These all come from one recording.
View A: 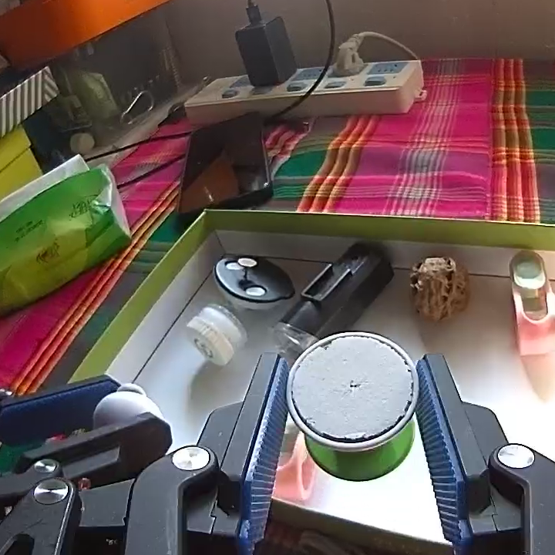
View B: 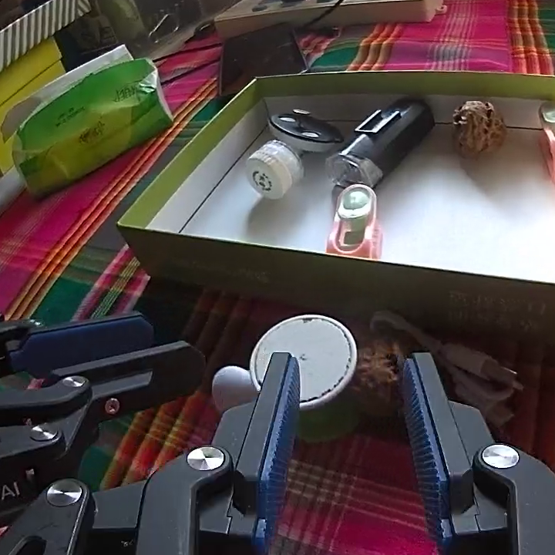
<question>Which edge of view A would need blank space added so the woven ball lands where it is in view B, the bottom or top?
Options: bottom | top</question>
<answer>bottom</answer>
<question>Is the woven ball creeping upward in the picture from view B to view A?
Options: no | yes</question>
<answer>no</answer>
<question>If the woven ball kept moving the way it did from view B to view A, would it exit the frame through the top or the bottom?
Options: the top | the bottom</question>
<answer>the bottom</answer>
